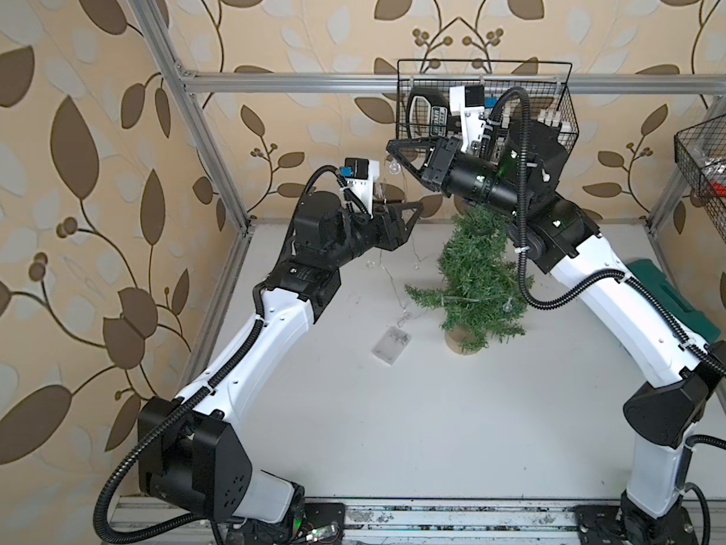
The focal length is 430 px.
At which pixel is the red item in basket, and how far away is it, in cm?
(723, 190), 83.6 cm
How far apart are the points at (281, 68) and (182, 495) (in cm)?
82.4
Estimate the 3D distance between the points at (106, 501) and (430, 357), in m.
0.666
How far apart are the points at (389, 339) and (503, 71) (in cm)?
63.9
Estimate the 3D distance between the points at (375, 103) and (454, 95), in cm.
46.5
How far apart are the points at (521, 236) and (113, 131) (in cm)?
74.7
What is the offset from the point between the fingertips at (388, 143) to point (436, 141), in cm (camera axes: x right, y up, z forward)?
6.6, -0.7, -3.3
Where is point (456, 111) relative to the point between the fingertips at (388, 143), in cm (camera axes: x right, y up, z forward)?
9.2, 3.2, -3.3
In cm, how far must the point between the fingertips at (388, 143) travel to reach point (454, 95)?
11.0
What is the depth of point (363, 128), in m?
1.027
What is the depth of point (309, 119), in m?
1.028
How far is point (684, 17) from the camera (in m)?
0.845
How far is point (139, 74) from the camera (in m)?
0.867
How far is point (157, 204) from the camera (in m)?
0.916
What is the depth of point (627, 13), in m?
0.842
